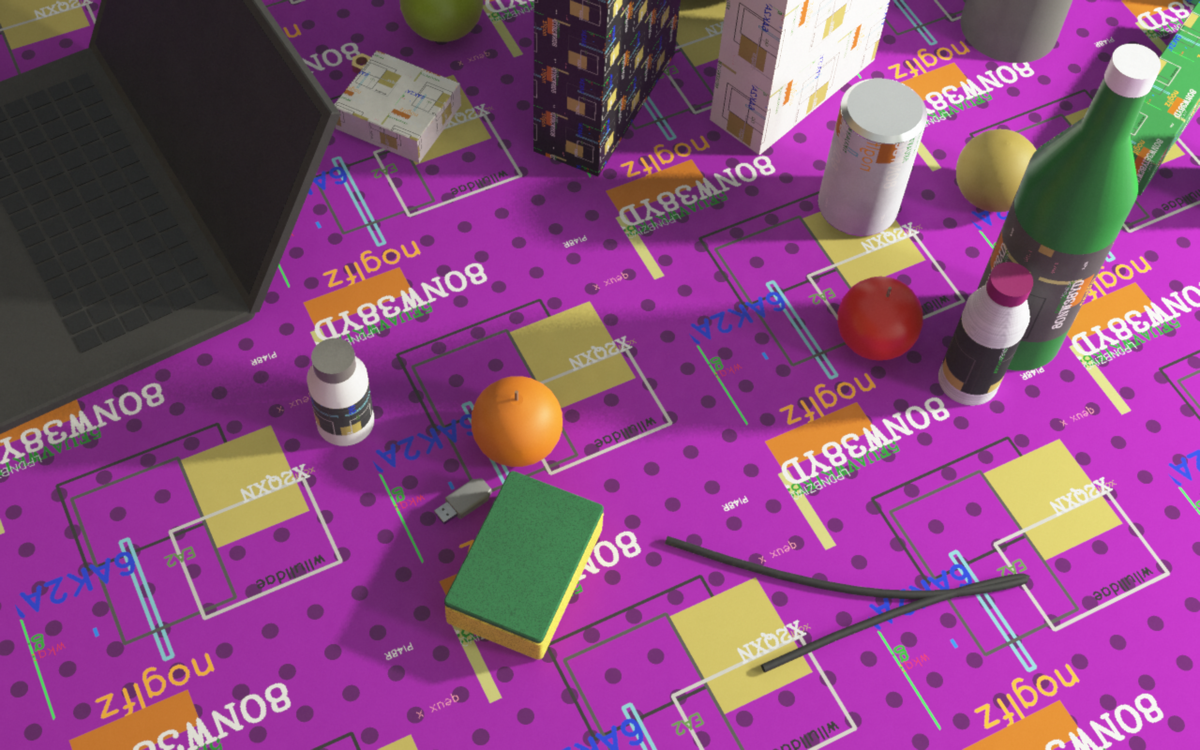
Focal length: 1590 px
> What's the z-distance of the spot at (901,66) from the camera in feet? Number only.
5
> What's the distance to the spot at (201,191) from the camera position in feet? Number only.
4
> Find the depth of the can located at (871,156). Answer in feet. Number only.
4
> Would you say the bottle located at (987,336) or the spot at (1147,195) is farther from the camera?
spot at (1147,195)
